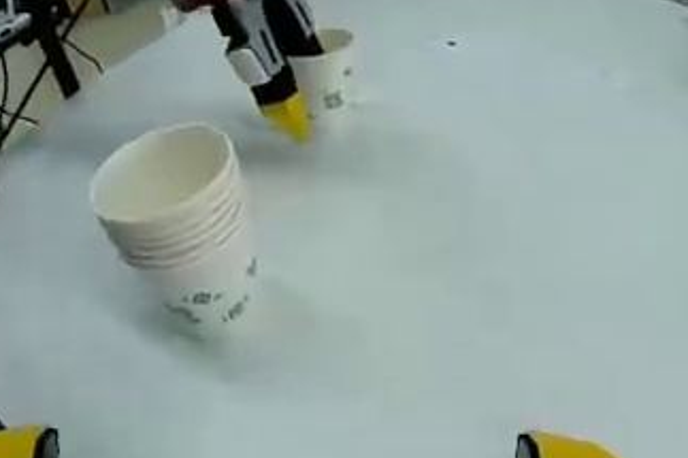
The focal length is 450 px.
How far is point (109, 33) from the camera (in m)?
3.619
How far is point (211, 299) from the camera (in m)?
0.228
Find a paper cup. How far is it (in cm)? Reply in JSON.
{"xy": [320, 77], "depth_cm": 35.7}
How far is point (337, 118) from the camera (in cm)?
38.9
